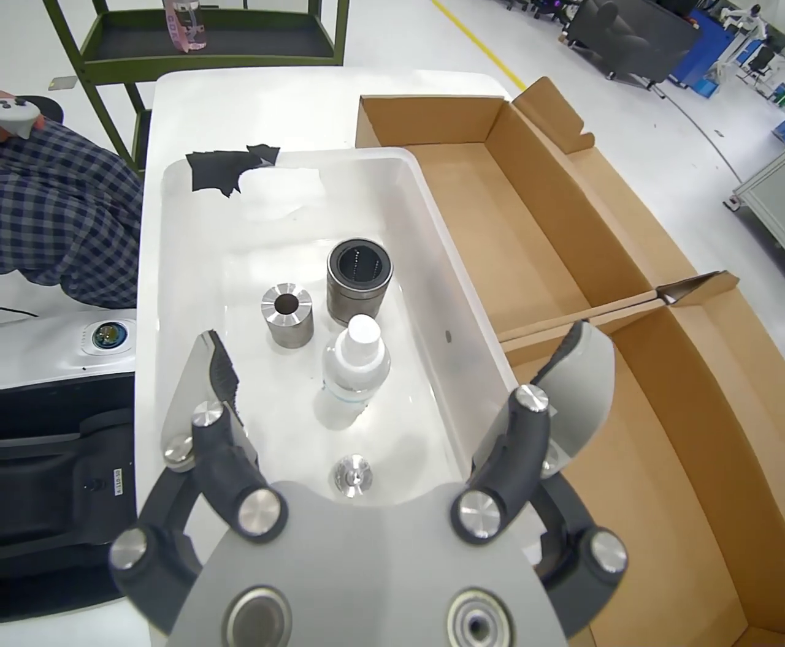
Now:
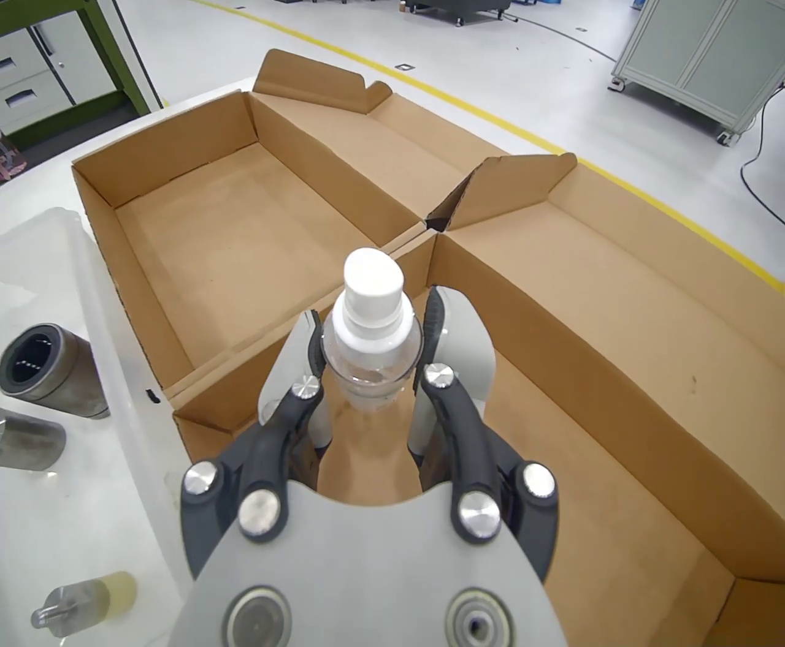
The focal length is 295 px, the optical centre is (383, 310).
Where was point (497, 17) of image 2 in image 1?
[646, 86]
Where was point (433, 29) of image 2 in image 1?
[583, 71]
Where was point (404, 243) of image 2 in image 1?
[638, 303]
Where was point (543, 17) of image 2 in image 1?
[688, 105]
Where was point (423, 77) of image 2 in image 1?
hidden
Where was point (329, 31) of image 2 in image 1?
[486, 31]
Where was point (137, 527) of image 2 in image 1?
[367, 429]
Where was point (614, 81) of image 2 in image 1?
[732, 198]
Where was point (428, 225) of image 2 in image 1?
[658, 295]
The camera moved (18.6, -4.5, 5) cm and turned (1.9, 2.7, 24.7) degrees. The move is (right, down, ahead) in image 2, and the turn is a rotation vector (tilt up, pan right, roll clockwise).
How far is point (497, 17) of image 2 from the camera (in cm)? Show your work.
In image 1: (646, 86)
Lens distortion: too large to triangulate
Estimated depth ≈ 278.1 cm
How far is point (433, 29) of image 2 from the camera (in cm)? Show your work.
In image 1: (583, 71)
Lens distortion: too large to triangulate
Estimated depth ≈ 252.6 cm
